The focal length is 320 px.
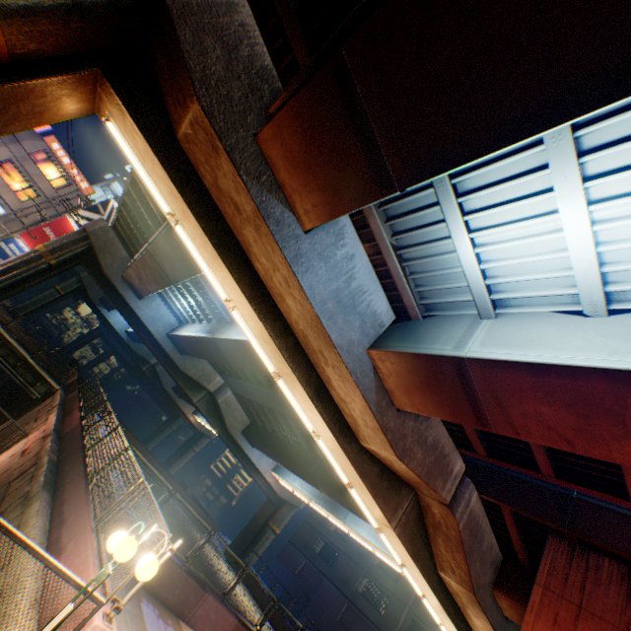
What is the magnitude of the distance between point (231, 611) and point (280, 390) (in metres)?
10.3

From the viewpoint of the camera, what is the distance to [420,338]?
7320mm

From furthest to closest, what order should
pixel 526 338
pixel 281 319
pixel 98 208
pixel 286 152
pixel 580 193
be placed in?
pixel 98 208 → pixel 281 319 → pixel 286 152 → pixel 526 338 → pixel 580 193

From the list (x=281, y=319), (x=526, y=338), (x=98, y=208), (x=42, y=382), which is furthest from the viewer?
(x=98, y=208)

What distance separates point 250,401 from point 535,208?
2594cm

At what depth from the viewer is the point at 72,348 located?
79.6 m

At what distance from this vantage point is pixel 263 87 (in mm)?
6449

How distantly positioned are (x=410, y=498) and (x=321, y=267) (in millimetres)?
9216

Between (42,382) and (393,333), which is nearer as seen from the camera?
(393,333)

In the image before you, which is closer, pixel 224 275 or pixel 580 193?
pixel 580 193

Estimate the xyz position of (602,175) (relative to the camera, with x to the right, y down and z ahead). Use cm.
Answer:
(409, -199, 449)

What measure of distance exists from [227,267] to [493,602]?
50.4 ft

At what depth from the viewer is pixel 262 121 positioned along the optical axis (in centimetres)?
641

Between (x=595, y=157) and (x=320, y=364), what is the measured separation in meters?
6.55

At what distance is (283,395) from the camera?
23.9 m

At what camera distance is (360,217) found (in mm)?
7699

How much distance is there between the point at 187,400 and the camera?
4569 cm

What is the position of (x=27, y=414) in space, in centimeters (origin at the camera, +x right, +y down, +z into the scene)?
(-1974, 678, 2159)

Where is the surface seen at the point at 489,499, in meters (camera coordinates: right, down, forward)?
(6.15, 6.50, 11.16)

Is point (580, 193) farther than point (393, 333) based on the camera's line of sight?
No

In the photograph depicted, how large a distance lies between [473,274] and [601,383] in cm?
269

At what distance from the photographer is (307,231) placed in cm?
704

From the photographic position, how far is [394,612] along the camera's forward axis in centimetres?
2977
